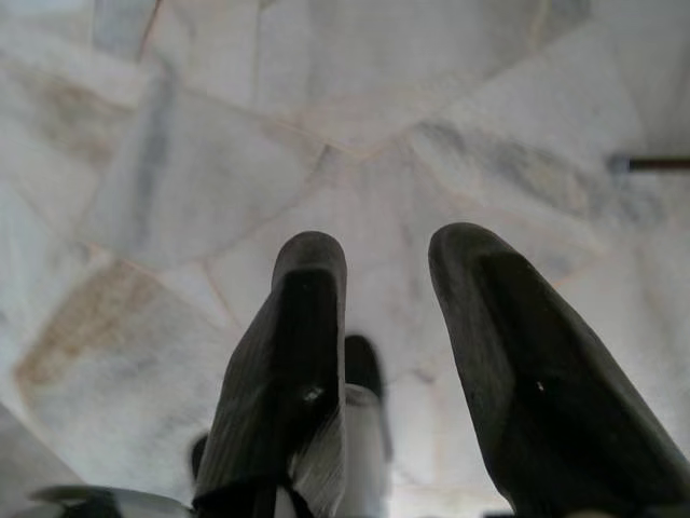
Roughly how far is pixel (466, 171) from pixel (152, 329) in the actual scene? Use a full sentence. Measured point to point, pixel (466, 171) and pixel (152, 329) are 22.0 in apart.
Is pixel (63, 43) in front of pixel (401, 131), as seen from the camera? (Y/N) N.
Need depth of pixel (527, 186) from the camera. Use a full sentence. Pixel (527, 186) appears at a camera distance of 26.1 in.
